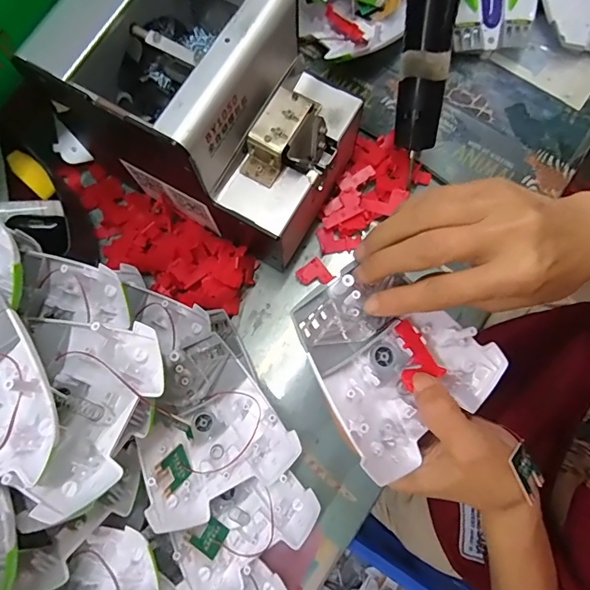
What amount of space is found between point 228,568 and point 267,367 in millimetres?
140

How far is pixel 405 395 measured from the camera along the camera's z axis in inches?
10.04

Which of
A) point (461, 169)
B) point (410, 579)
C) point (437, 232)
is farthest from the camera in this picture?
point (410, 579)

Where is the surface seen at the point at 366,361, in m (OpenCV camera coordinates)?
(0.041, 0.038, 0.253)

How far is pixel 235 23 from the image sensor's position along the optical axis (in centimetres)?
25.6

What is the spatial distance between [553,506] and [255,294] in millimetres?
274

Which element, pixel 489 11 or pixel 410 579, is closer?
pixel 489 11

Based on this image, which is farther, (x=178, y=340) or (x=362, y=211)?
(x=362, y=211)

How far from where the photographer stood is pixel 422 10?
0.31 m

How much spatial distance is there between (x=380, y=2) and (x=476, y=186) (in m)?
0.27

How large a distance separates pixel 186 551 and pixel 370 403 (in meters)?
0.17

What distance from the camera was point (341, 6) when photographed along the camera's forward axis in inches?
15.91

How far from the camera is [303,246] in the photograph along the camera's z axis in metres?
0.38

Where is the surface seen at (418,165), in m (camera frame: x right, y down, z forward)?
(0.108, -0.114, 0.386)

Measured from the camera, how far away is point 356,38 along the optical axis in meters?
0.40

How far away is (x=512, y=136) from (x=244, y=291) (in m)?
0.28

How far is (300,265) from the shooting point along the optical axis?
375 millimetres

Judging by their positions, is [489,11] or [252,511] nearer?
[252,511]

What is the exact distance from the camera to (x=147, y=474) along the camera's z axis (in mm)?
275

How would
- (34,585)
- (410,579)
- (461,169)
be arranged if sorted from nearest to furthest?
(34,585) < (461,169) < (410,579)

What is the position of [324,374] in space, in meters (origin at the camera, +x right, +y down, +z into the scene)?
(0.016, 0.043, 0.238)

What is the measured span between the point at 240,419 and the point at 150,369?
88 millimetres

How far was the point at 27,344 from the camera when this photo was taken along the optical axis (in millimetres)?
219
